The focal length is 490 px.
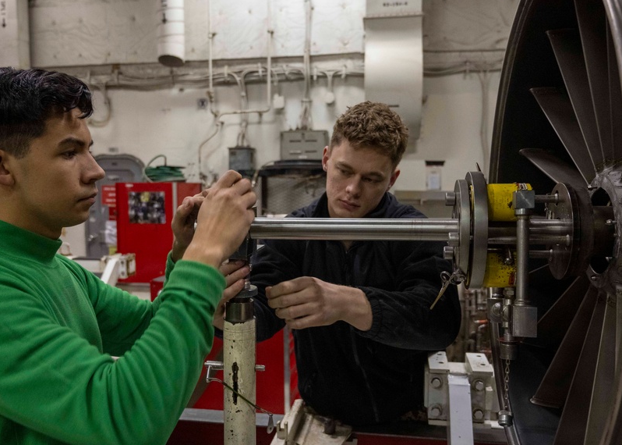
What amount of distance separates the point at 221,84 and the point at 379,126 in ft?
11.1

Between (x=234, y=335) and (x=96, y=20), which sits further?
(x=96, y=20)

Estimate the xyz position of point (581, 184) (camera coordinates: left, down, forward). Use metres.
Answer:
(-0.64, -0.09, 1.18)

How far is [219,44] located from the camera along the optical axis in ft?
14.3

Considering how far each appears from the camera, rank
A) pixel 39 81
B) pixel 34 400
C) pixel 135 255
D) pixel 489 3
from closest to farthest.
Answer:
pixel 34 400
pixel 39 81
pixel 135 255
pixel 489 3

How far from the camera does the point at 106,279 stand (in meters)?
2.91

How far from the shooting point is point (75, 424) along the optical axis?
62 centimetres

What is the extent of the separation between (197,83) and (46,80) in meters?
3.84

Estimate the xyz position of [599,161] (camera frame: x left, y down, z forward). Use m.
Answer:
(-0.59, -0.12, 1.04)

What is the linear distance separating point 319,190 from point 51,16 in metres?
3.07

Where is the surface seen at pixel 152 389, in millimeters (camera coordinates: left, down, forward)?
(208, 219, 635)

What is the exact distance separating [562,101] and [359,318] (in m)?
0.73

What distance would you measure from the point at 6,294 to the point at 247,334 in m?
0.35

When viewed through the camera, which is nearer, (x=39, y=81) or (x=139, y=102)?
(x=39, y=81)

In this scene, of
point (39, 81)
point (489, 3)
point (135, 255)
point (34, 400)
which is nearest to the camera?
point (34, 400)

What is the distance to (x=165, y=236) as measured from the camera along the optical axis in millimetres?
3477

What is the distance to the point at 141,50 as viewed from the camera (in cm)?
450

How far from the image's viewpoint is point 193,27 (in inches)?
173

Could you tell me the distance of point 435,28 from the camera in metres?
4.09

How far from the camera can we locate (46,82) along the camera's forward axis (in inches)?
30.8

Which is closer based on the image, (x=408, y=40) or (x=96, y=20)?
(x=408, y=40)

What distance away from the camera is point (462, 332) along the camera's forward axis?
2.64 metres

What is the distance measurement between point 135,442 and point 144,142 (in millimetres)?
4296
